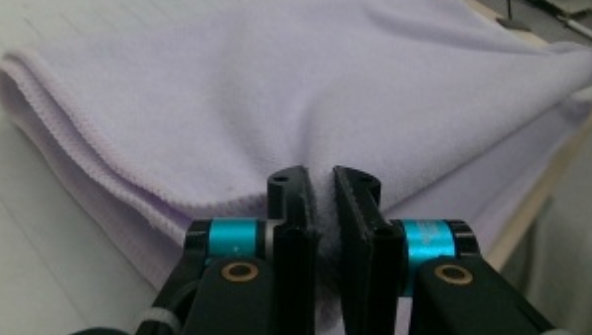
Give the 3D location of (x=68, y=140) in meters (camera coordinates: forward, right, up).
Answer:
(0.142, -0.076, 0.009)

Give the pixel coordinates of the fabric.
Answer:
(274, 106)

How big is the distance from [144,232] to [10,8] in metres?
0.180

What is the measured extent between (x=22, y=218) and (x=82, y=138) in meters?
0.038

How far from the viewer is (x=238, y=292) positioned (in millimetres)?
65

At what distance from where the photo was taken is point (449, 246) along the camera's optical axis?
0.271 ft

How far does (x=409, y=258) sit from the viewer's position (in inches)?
3.21

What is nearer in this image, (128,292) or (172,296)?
(172,296)

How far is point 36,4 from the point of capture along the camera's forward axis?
0.793 feet

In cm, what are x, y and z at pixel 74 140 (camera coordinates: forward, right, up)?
(14.3, -7.5, 0.9)

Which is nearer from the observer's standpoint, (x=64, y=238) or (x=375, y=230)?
(x=375, y=230)

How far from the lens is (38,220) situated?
150 mm

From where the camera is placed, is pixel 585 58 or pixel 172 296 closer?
pixel 172 296

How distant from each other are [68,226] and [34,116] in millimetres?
48

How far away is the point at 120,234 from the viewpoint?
14.6 centimetres

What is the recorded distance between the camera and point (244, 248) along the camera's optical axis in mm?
83

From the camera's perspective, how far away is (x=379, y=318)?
0.265 feet
